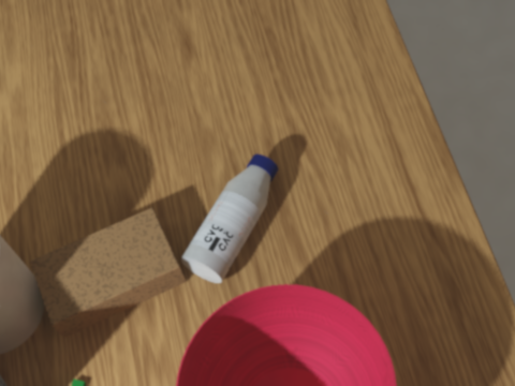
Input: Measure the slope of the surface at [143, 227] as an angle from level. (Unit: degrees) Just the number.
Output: 0
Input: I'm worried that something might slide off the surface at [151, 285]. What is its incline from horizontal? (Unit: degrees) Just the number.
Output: 89
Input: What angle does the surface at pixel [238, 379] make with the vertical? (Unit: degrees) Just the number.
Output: 49
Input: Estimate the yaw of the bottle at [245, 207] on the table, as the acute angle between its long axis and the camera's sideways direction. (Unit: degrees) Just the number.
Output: 62
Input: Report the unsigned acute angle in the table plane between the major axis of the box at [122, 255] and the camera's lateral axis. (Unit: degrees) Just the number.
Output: 25
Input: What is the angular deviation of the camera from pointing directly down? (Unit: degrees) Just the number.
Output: 29
